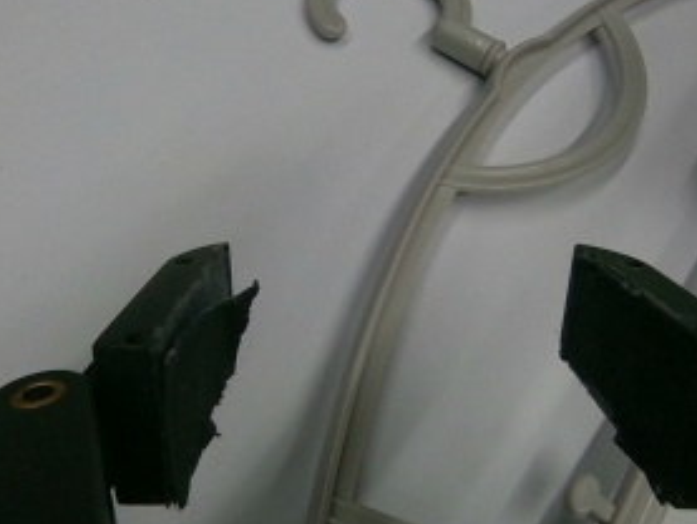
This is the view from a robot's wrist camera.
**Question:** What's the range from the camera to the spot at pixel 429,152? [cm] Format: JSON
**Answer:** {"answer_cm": 19.5}

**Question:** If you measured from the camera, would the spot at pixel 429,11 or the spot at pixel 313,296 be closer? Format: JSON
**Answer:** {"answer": "spot at pixel 313,296"}

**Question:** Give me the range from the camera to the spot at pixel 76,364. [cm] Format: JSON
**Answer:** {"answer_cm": 15.1}

